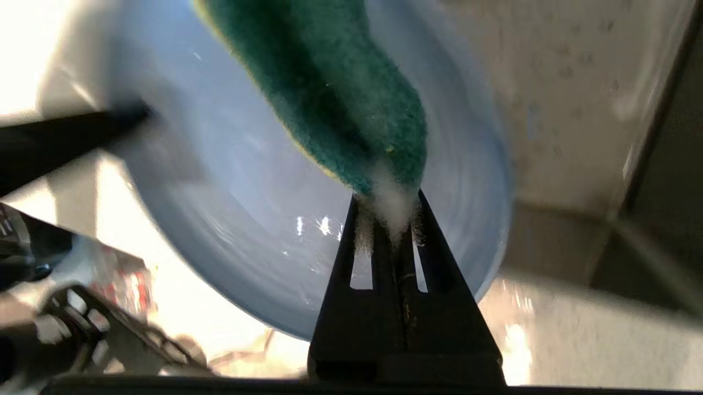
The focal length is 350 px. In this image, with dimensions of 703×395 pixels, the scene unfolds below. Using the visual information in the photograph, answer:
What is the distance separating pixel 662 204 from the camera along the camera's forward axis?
33.7 cm

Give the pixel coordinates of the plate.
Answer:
(235, 180)

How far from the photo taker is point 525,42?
0.376 meters

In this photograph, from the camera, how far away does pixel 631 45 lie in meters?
0.340

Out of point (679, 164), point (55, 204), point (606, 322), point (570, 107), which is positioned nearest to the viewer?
point (606, 322)

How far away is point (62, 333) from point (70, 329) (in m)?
0.012

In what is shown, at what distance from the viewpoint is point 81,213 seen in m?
0.429

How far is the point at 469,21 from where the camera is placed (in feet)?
1.289

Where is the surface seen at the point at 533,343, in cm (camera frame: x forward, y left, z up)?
(26.1, -13.2, -10.7)

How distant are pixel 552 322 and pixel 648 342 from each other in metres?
0.056

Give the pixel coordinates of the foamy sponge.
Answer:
(340, 93)

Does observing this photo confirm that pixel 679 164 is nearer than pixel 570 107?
Yes

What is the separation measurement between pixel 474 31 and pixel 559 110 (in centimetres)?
12.7

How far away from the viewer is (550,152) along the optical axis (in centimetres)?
38.9

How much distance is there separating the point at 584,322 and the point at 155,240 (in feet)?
1.333

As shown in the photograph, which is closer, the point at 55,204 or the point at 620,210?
the point at 620,210

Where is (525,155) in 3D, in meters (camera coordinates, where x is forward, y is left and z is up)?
(0.400, -0.193, 0.048)

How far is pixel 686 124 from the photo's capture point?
1.056 ft

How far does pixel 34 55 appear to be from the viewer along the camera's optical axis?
1.332ft
